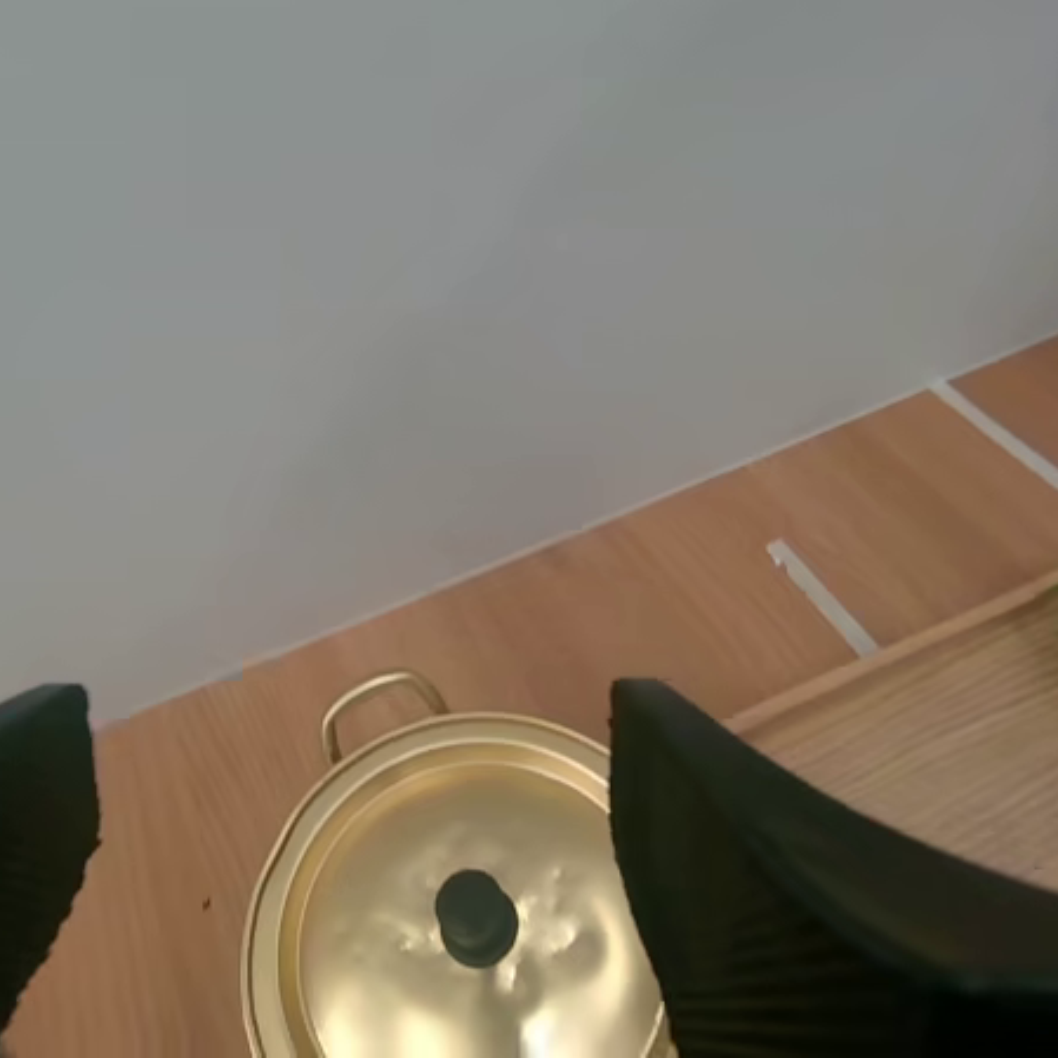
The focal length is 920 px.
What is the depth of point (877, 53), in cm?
37.6
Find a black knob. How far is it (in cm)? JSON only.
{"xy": [474, 915], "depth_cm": 30.5}
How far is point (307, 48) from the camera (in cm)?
28.5
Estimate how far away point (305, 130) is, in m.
0.304
